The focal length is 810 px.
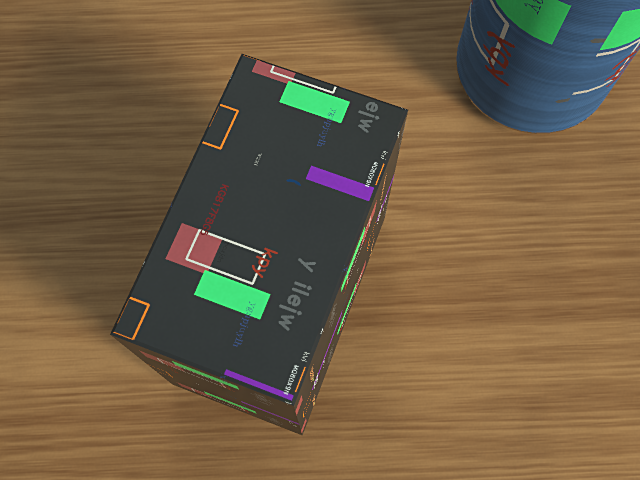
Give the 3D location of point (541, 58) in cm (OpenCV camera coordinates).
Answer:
(6.3, -5.1, 22.8)

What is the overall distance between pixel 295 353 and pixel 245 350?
0.011 m

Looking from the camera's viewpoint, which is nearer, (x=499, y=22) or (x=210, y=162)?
(x=210, y=162)

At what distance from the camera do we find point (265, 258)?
7.04 inches

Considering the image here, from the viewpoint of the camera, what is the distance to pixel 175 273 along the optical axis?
178 millimetres

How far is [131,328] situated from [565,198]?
157 mm

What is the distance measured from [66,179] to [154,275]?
0.107 metres

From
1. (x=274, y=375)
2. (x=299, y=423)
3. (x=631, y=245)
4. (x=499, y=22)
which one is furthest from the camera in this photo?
(x=631, y=245)

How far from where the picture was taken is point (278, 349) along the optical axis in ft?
0.566

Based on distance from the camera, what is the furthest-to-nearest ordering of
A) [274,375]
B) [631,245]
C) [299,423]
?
[631,245]
[299,423]
[274,375]

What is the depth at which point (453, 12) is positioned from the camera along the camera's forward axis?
28.9 cm

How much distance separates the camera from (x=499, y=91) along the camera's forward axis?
10.02 inches

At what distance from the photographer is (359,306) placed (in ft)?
0.839

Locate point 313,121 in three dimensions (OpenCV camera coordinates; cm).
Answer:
(-0.2, -2.8, 18.9)

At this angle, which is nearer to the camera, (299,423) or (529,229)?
(299,423)

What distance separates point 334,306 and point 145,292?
4.2 cm

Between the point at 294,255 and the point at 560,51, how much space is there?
101 millimetres

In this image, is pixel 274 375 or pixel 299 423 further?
pixel 299 423

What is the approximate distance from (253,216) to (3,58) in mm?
152

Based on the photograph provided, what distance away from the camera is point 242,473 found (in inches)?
9.45

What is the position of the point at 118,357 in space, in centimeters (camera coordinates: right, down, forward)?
(-6.3, 3.7, 25.1)

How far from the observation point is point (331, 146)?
0.187m

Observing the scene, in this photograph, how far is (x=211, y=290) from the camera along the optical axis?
0.177 meters
